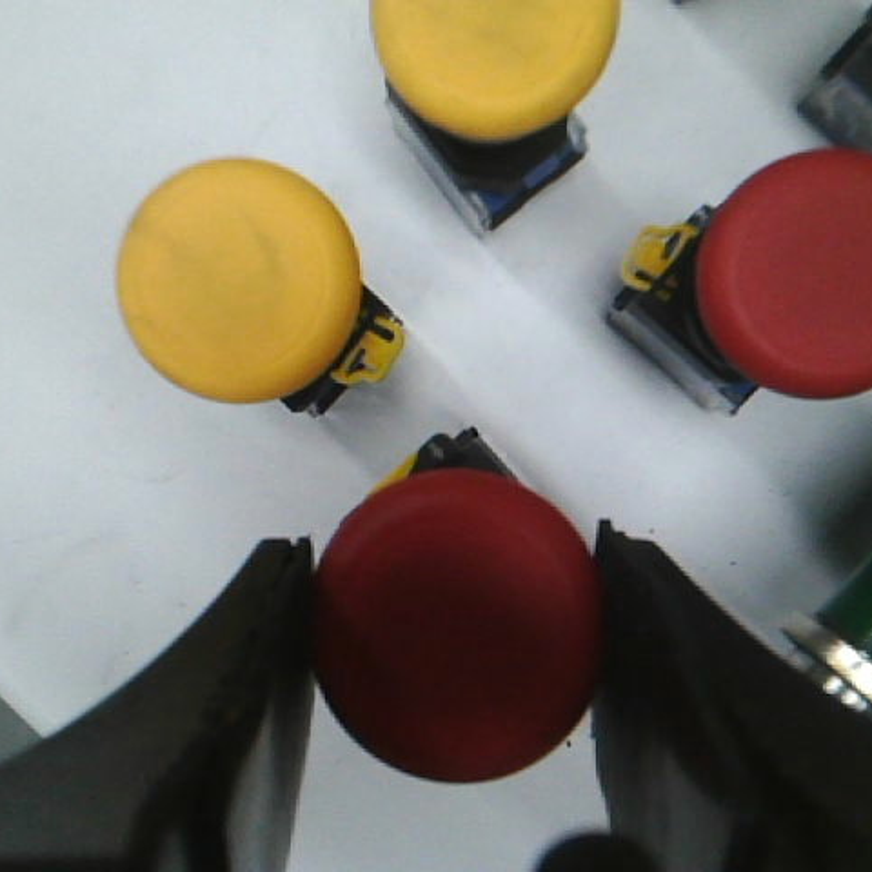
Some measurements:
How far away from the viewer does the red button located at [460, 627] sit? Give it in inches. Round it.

roughly 4 in

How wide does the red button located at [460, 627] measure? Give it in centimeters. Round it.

roughly 4 cm

